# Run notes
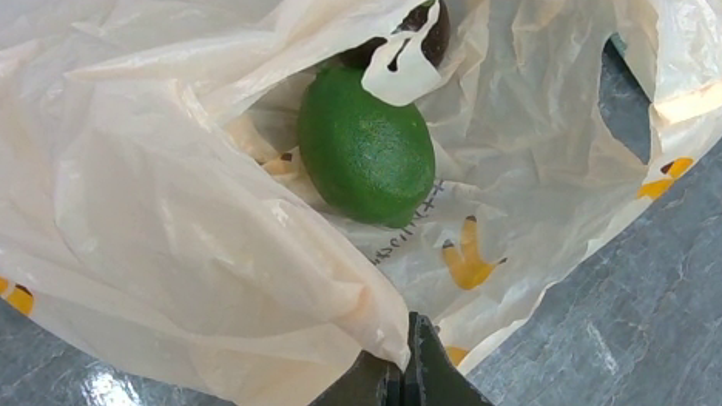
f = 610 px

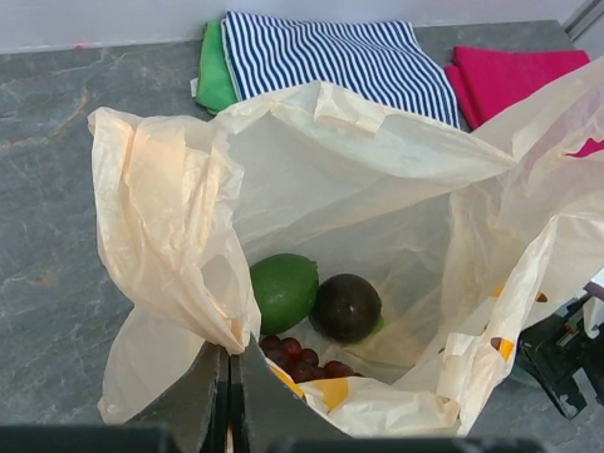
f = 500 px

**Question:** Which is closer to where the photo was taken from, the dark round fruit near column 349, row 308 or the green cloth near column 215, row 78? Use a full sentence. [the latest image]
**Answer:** For the dark round fruit near column 349, row 308 versus the green cloth near column 215, row 78, closer to the camera is the dark round fruit.

